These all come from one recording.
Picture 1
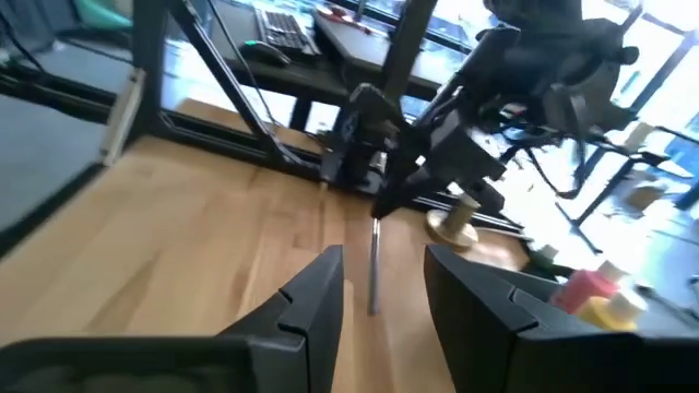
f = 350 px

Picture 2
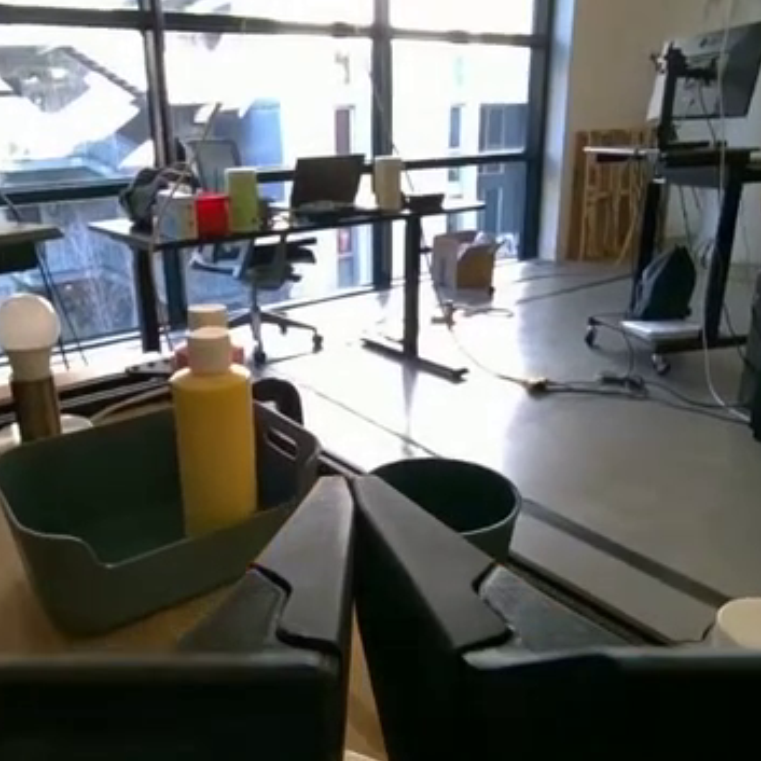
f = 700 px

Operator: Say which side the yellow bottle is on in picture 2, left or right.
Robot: Left.
